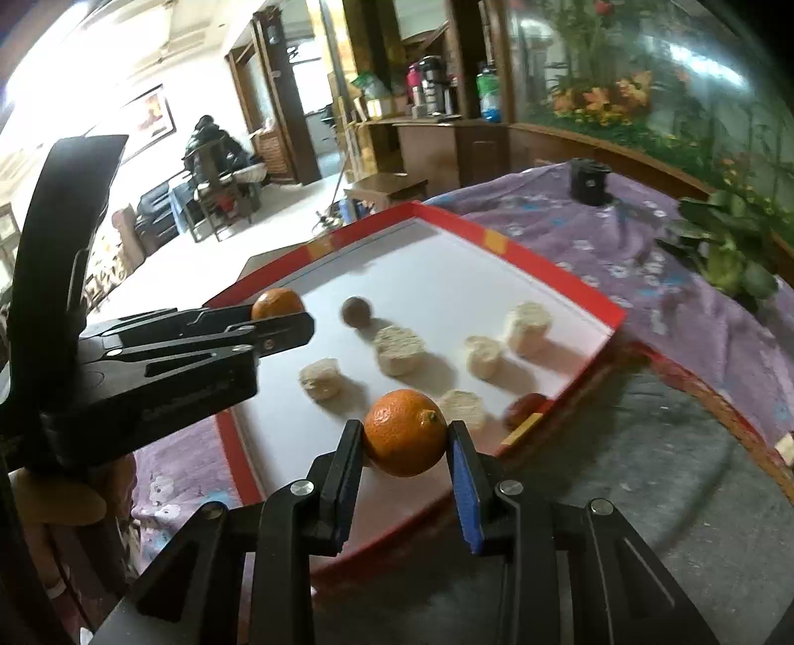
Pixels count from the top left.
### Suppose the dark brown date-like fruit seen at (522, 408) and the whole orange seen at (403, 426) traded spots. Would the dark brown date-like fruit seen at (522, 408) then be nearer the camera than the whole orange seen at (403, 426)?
yes

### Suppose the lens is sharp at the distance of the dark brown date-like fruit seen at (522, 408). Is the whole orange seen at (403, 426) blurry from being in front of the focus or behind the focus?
in front of the focus

